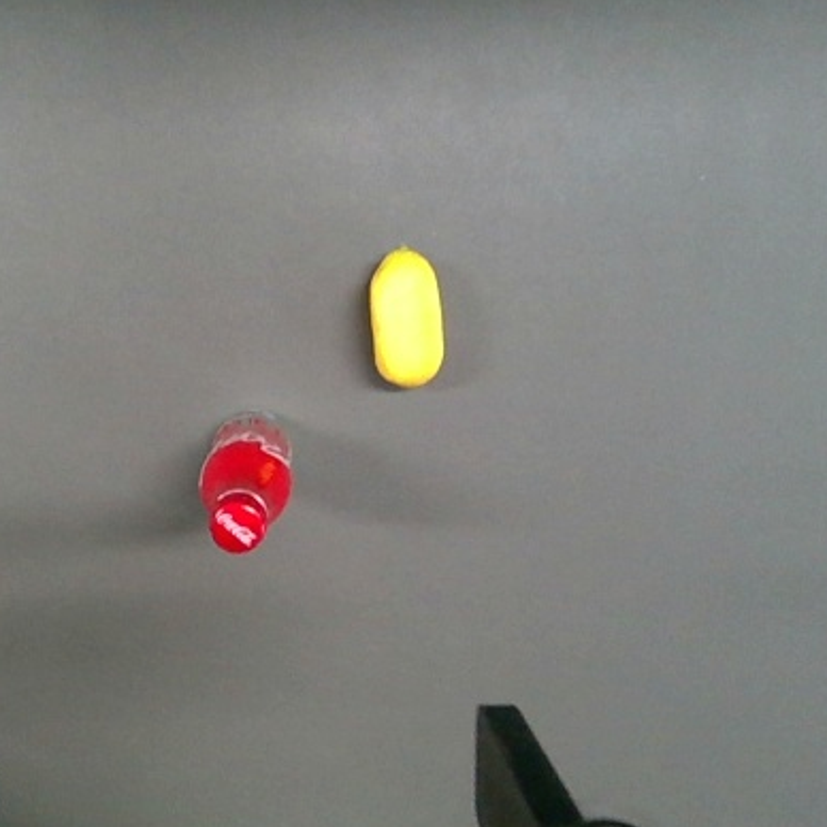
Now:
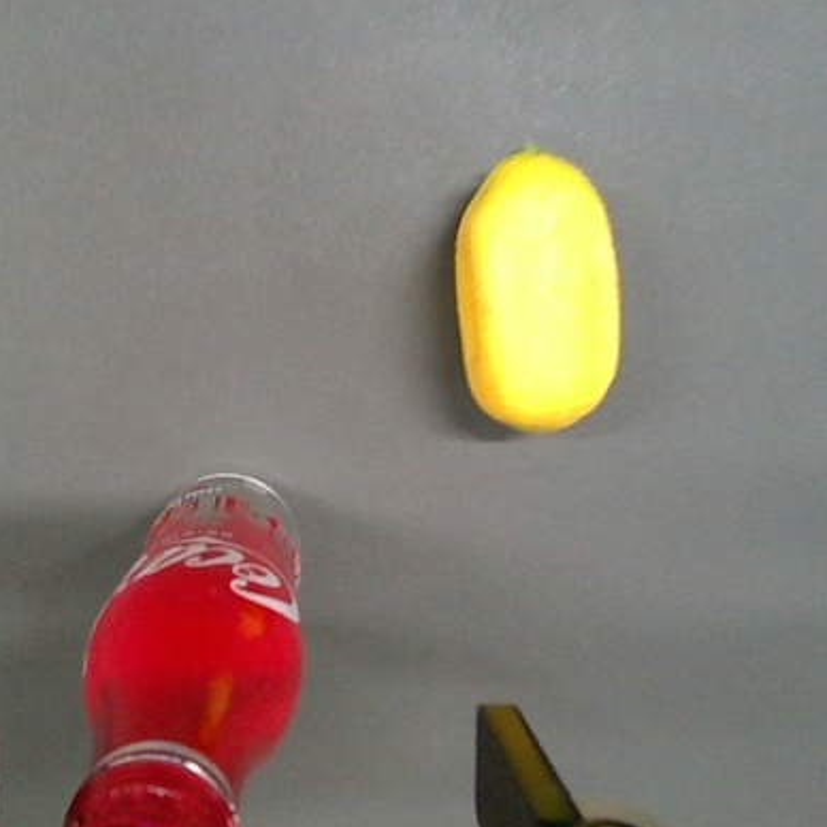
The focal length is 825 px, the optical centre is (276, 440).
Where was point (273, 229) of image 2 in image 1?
[276, 282]
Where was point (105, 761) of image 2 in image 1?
[218, 496]
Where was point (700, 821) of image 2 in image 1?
[504, 598]
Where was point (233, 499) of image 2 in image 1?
[258, 420]
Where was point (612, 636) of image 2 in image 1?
[455, 496]
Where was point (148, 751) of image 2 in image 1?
[232, 492]
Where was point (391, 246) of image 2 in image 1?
[336, 291]
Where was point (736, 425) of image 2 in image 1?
[518, 384]
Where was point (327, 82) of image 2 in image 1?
[304, 207]
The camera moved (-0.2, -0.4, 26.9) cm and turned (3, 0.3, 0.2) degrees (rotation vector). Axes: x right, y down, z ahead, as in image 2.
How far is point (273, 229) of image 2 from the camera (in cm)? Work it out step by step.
In image 1: (276, 282)
Lens distortion: small
Corrected for the turn = (276, 282) rotated by (-3, -0.3, -0.2) degrees = (271, 326)
Shift in y = 326 − 229 = 97 px
Pixels from centre = 326 − 440 = -114 px
Depth = (focal length × move down − pixels from centre × move ahead) ÷ shift = (825 × (-0.4) − (-114) × 26.9) ÷ 97 = (-330 − (-3066.6)) ÷ 97 = 2736.6 ÷ 97 = 28.2 cm
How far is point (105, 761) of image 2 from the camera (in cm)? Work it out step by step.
In image 1: (218, 496)
Lens distortion: small
Corrected for the turn = (218, 496) rotated by (-3, -0.3, -0.2) degrees = (214, 540)
Shift in y = 540 − 761 = -221 px
Pixels from centre = 540 − 440 = 100 px
Depth = (focal length × move down − pixels from centre × move ahead) ÷ shift = (825 × (-0.4) − 100 × 26.9) ÷ (-221) = (-330 − 2690) ÷ (-221) = -3020 ÷ (-221) = 13.7 cm
